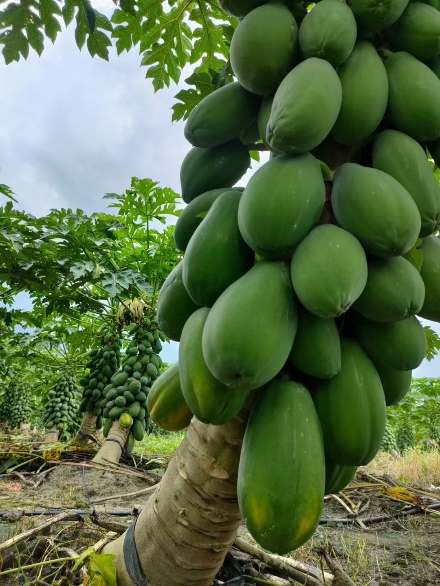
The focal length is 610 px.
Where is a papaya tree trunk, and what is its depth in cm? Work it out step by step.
Position in the image: (113, 444)
Edges: (102, 463), (122, 427)
Size in pixels = sqrt((122 - 102)**2 + (463 - 427)**2) = 41 px
Actual size ~ 33.6 cm
Distance = focal length * actual size / size in pixels = 610 * 33.6 / 41 = 499.9 cm
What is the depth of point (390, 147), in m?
2.105
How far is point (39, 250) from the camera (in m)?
4.923
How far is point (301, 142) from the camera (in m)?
2.043
